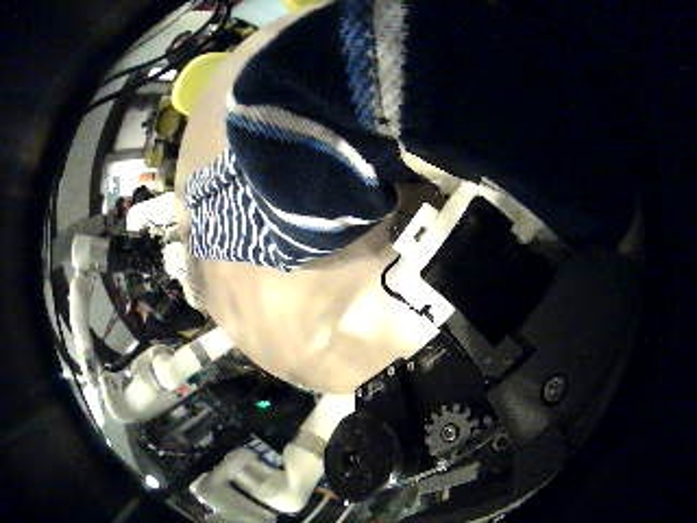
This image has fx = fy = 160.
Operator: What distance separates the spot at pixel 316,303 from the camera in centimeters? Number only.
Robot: 21.0
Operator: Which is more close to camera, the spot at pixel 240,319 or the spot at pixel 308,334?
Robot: spot at pixel 308,334
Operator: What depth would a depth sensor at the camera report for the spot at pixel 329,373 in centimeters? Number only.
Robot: 23.5
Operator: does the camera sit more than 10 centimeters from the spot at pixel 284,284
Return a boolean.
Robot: true
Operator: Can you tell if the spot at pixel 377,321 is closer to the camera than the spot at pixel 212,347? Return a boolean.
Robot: true
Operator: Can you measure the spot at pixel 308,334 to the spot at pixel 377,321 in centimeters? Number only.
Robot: 11.5
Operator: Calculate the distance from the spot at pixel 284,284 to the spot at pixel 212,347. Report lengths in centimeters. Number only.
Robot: 47.3
